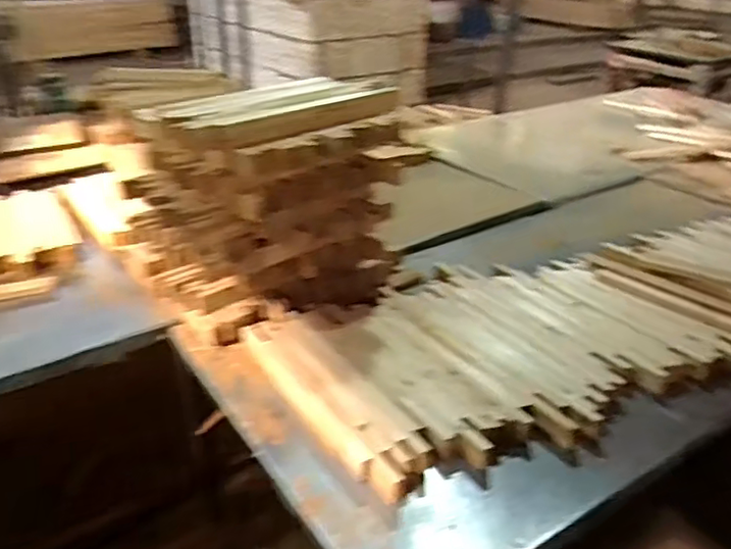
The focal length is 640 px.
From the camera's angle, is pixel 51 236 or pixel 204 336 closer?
pixel 204 336

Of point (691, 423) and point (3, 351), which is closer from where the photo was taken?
point (691, 423)

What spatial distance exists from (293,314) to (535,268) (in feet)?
2.299

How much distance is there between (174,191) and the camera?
143.5 cm

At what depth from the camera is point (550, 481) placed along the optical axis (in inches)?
44.75

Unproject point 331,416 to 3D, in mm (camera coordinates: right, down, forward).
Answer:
(-62, 263, 1185)

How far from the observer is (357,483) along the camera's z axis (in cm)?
108.5

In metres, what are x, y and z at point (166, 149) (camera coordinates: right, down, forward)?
(-0.433, -0.272, 1.395)

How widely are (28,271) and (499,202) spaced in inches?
58.83

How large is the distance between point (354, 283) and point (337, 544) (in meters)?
0.722

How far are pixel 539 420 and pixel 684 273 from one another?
670 mm

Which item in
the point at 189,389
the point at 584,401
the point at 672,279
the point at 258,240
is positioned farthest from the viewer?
the point at 189,389

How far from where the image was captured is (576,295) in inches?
62.34

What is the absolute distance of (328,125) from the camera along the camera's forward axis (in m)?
1.438

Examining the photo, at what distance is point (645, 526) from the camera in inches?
68.27

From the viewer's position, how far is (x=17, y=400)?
165.0 centimetres

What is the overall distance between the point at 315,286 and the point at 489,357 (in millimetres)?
473

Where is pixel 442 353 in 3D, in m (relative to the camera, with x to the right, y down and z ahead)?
(0.163, 0.167, 1.351)

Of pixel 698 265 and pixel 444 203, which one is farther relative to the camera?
pixel 444 203

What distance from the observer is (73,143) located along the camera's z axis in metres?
2.628

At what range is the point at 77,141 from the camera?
8.655ft

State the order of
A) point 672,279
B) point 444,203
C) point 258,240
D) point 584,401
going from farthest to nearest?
1. point 444,203
2. point 672,279
3. point 258,240
4. point 584,401

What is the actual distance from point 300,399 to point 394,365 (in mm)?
204
